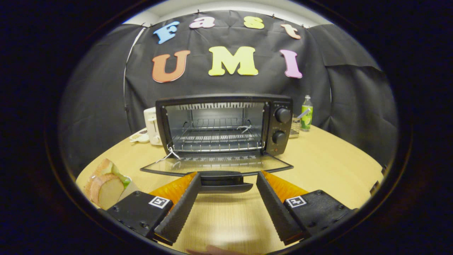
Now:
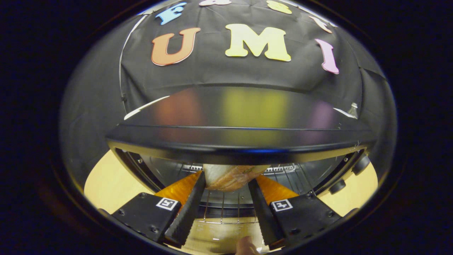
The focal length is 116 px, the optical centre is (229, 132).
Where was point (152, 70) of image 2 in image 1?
[152, 85]
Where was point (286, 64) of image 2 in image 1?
[255, 77]
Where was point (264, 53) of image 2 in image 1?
[237, 70]
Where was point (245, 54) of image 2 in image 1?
[223, 72]
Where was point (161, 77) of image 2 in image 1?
[160, 91]
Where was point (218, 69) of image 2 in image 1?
[203, 85]
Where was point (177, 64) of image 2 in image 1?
[172, 82]
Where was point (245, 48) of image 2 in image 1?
[223, 68]
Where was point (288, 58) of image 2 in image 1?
[256, 72]
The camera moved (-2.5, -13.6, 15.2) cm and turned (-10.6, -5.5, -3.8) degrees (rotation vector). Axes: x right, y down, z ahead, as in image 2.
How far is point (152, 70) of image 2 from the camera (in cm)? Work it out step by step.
Match in image 1: (152, 85)
Lens distortion: too large to triangulate
Estimated depth ≈ 46.6 cm
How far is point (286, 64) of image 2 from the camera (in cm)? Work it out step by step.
Match in image 1: (255, 77)
Lens distortion: too large to triangulate
Estimated depth ≈ 43.9 cm
